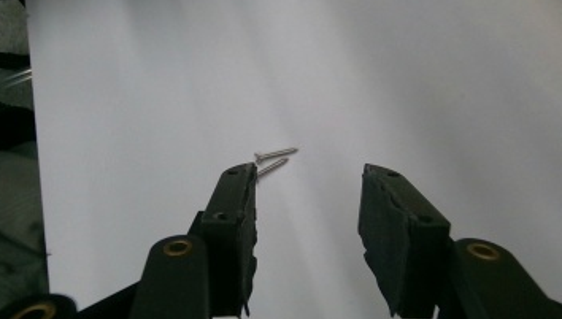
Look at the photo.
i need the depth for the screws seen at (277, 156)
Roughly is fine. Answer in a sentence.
Seen from the camera, the screws seen at (277, 156) lie at a depth of 202 millimetres.

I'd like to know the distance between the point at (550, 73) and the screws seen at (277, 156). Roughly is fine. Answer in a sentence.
Measured in 3D, the distance from the point at (550, 73) to the screws seen at (277, 156) is 161 millimetres.

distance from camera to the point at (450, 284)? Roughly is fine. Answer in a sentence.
The point at (450, 284) has a depth from the camera of 66 millimetres.

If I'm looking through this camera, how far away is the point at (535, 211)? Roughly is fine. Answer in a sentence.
The photo places the point at (535, 211) at a depth of 171 millimetres.

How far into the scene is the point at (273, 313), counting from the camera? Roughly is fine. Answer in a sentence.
The camera's distance to the point at (273, 313) comes out to 170 millimetres.

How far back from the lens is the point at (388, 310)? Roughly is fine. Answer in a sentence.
Relative to the camera, the point at (388, 310) sits at a depth of 163 millimetres.

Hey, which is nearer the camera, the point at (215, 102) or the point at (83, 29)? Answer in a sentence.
Comparing how far the point at (215, 102) and the point at (83, 29) are from the camera, the nearer is the point at (215, 102).

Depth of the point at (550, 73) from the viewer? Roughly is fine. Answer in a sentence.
The estimated depth of the point at (550, 73) from the camera is 197 millimetres.

